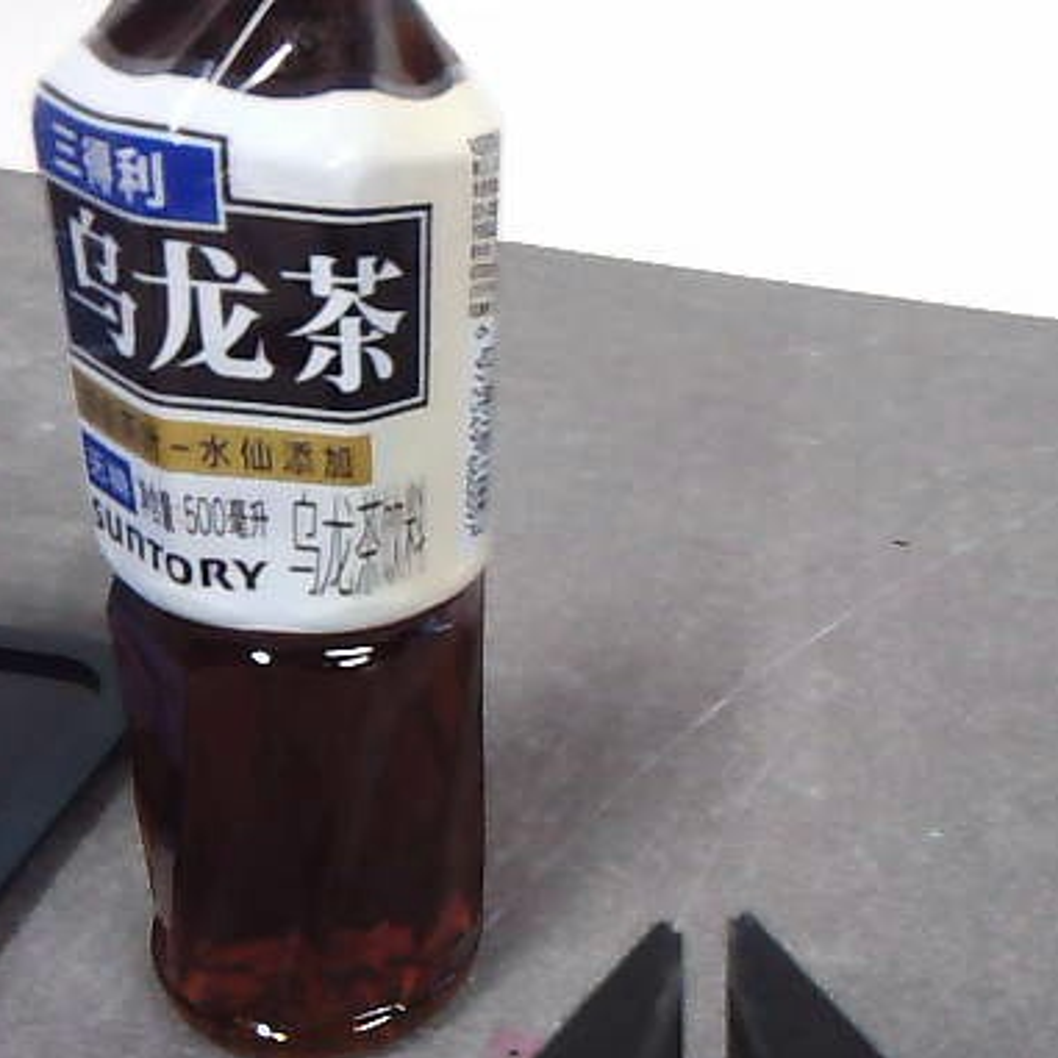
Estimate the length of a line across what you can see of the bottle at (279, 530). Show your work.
Physical span ≈ 5.7 cm
Edges: (95, 530), (484, 530)
Apparent span = 484 − 95 = 389 px
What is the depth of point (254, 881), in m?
0.215
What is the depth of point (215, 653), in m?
0.188
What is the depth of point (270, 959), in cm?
22.5
